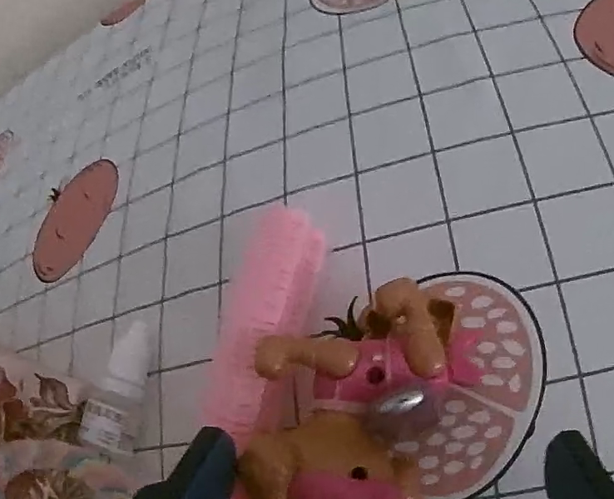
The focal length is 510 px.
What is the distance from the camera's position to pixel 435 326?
129 millimetres

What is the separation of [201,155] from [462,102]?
0.386 feet

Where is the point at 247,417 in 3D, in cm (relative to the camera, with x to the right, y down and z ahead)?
(-1.8, 4.7, 13.9)

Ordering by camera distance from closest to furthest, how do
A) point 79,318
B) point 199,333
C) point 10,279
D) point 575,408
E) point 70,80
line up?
1. point 575,408
2. point 199,333
3. point 79,318
4. point 10,279
5. point 70,80

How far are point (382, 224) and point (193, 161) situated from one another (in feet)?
0.338

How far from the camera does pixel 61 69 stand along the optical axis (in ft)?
1.187

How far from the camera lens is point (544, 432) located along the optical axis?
0.123 metres

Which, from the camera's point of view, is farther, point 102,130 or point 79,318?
point 102,130

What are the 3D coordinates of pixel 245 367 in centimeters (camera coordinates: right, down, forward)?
(-1.8, 3.4, 14.6)

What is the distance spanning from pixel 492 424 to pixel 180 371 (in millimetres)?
114

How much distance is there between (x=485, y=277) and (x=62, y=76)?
0.353 m

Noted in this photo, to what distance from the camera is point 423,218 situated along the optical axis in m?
0.168

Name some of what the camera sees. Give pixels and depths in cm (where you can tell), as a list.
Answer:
- comb (269, 327)
- small white dropper bottle (120, 393): 17.5 cm

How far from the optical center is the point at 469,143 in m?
0.173

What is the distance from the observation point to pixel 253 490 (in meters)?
0.102

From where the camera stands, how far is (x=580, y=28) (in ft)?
0.570

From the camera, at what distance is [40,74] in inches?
15.05

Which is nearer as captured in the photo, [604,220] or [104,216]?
[604,220]
